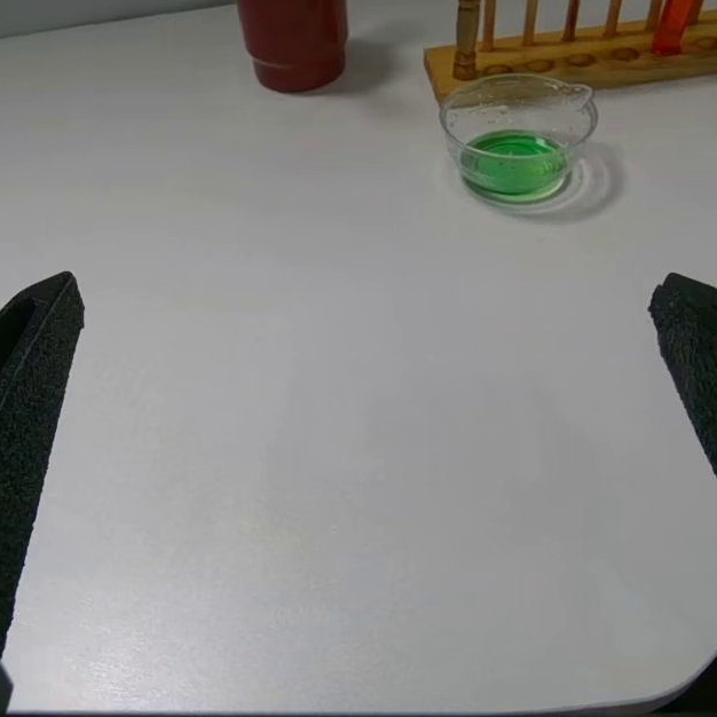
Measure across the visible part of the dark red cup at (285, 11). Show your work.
True size ≈ 7.4 cm
Opposite edges: (239, 16), (345, 6)
Size in pixels = √((345 - 239)² + (16 - 6)²) = 106 px
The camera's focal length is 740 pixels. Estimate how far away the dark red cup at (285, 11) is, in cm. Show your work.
Depth = focal length · true size / size in pixels = 740 · 7.4 / 106 = 51.7 cm
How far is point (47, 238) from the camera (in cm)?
46.0
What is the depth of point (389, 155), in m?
0.48
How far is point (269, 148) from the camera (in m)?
0.50
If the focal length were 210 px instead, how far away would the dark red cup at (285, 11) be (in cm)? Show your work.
Depth = focal length · true size / size in pixels = 210 · 7.4 / 106 = 14.7 cm
